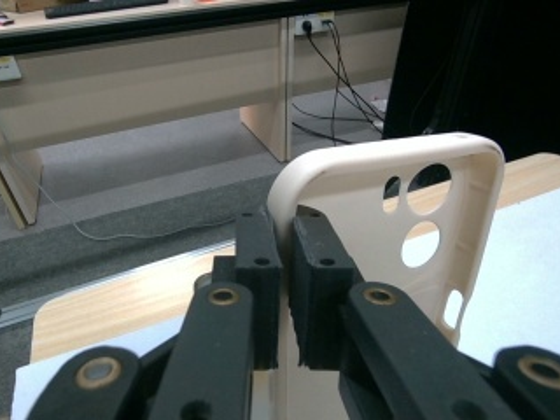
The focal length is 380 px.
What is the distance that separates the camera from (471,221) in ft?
0.615

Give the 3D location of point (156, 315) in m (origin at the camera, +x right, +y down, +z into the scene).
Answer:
(-0.132, 0.113, 0.395)

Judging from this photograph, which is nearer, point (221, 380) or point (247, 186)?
point (221, 380)

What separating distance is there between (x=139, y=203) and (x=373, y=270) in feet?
5.435

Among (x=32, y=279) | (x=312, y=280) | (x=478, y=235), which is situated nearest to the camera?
(x=312, y=280)

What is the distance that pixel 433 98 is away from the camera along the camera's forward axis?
1.532 metres

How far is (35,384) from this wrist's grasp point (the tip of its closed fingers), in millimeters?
323

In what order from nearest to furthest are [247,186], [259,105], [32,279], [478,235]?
[478,235] → [32,279] → [247,186] → [259,105]

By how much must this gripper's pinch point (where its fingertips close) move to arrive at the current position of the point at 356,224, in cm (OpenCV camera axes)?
(3.1, -0.2, 4.1)

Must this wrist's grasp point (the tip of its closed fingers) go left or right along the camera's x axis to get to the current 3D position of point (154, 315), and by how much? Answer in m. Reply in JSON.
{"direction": "left", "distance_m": 0.133}

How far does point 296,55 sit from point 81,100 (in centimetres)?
89.4

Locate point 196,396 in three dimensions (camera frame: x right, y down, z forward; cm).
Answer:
(-1.1, 2.4, 4.8)

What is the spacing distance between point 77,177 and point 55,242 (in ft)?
1.638

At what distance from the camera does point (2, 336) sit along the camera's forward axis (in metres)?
1.115

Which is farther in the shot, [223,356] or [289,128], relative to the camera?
[289,128]

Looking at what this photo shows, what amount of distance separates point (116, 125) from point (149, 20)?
0.691m

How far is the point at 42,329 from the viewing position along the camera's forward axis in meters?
0.379

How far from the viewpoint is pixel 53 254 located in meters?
1.414

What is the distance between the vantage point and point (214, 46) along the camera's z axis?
1482 millimetres

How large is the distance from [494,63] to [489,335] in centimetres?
126.3

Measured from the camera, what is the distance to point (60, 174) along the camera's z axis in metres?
1.880

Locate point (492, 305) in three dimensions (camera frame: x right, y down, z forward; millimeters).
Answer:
(206, 93, 388)

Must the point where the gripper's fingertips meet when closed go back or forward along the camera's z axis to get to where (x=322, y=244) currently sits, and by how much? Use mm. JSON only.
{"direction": "back", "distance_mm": 27}

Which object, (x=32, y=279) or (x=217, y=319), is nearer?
(x=217, y=319)

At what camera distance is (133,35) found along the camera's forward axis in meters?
0.915

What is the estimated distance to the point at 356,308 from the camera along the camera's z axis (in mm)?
69

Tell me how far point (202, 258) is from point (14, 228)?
4.904 ft
